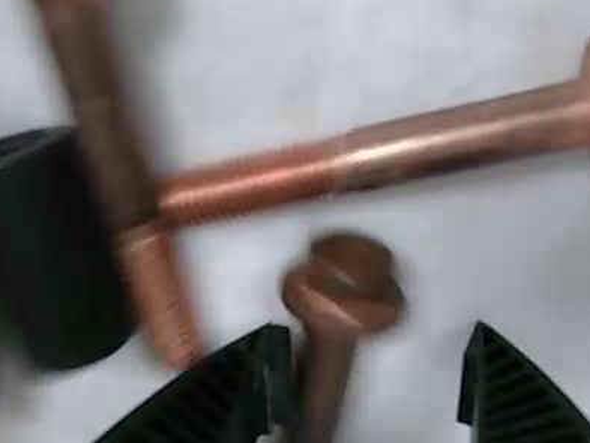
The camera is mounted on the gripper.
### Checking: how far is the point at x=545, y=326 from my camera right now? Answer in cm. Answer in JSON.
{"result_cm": 12.8}

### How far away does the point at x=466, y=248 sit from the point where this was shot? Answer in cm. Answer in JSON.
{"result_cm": 12.2}

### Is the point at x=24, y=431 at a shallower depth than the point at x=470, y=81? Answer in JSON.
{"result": false}

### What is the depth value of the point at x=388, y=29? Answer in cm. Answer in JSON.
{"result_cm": 10.8}

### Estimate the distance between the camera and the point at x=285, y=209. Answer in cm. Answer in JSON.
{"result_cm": 11.8}

